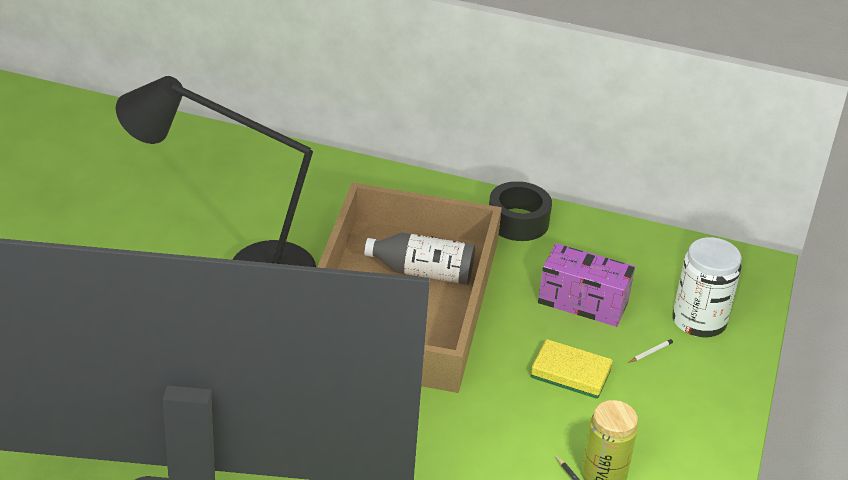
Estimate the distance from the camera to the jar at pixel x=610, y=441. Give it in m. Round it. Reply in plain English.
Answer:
Roughly 2.0 m.
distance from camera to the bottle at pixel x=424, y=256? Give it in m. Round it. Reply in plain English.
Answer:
Estimated at 2.4 m.
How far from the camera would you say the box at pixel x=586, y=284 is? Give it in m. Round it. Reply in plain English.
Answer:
Its depth is about 2.3 m.
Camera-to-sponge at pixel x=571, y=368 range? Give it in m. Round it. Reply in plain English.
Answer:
Close to 2.2 m.
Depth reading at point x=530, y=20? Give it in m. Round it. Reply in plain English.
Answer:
Estimated at 2.5 m.
